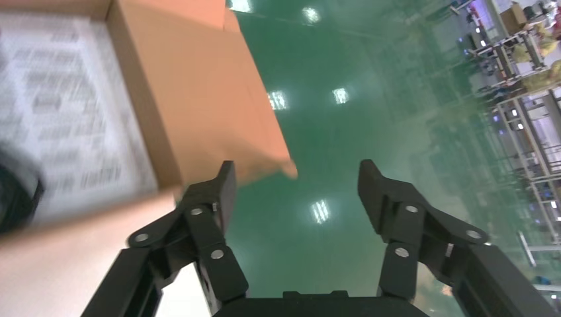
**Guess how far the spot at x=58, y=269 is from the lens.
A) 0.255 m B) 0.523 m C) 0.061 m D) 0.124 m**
A

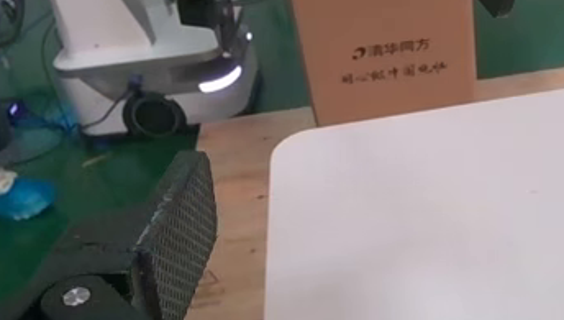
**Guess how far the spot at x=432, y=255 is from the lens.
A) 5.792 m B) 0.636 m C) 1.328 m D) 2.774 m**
B

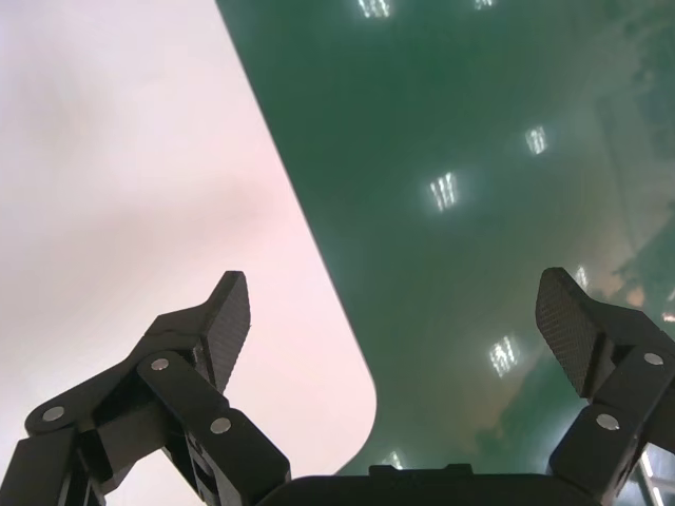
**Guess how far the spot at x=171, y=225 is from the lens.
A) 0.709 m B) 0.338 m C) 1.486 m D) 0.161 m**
B

